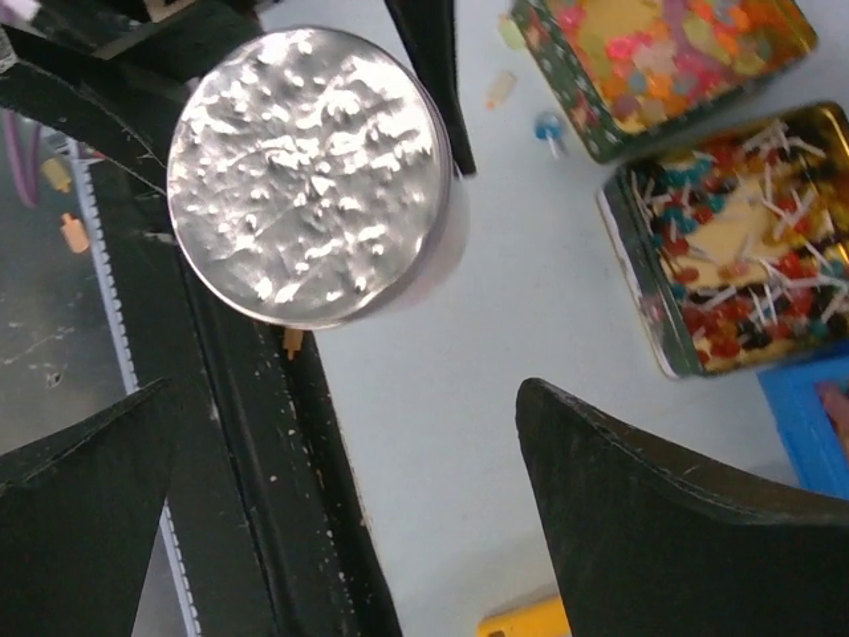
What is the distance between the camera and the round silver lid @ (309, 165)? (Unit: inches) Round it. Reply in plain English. The z-distance from the camera to the round silver lid @ (309, 165) is 6 inches.
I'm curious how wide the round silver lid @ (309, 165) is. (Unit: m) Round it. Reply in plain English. Edge to edge, the round silver lid @ (309, 165) spans 0.08 metres.
